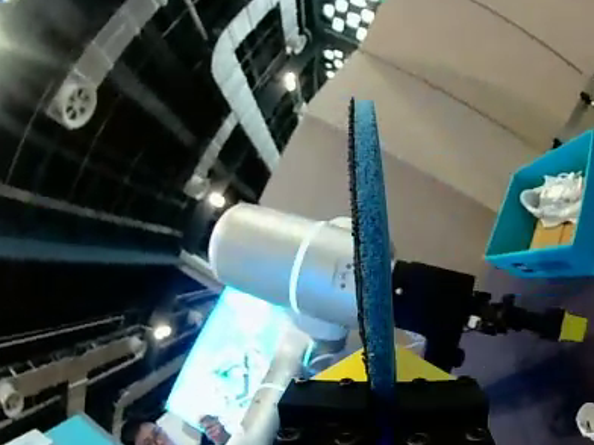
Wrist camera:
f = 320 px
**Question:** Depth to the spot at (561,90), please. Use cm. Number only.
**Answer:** 171

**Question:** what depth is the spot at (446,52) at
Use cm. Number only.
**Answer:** 196

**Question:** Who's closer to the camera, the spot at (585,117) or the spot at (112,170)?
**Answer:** spot at (585,117)

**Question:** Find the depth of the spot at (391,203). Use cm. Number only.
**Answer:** 194

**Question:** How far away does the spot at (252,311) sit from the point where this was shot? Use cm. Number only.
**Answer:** 197

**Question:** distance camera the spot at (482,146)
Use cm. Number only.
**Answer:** 195

